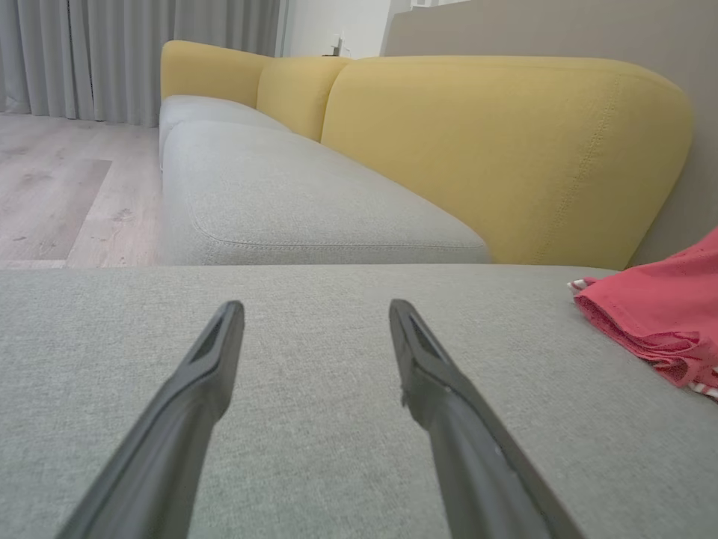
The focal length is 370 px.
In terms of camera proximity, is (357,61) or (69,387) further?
(357,61)

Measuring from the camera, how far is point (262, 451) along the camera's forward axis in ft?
0.517

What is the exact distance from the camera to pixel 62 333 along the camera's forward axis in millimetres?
196

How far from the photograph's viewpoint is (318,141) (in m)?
1.595

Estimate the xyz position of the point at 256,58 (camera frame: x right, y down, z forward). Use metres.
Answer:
(-0.679, -1.411, 2.408)

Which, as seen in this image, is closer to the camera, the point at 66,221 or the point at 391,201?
the point at 391,201

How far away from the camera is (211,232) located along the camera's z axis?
498 millimetres

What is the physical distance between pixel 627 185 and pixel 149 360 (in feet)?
2.616

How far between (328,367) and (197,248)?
0.353 meters

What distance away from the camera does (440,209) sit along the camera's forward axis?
82.7 centimetres

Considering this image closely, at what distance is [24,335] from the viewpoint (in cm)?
18.8

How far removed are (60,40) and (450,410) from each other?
145.55 inches

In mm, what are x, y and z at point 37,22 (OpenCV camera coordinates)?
(-2309, -1808, 2350)

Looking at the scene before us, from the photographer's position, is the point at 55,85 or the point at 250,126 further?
the point at 55,85

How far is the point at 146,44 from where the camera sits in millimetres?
2741

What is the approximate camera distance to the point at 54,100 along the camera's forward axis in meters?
2.583

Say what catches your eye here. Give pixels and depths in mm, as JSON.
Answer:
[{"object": "yellow back cushion", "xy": [494, 143], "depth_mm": 783}]

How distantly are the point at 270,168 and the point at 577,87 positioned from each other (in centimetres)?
56.3
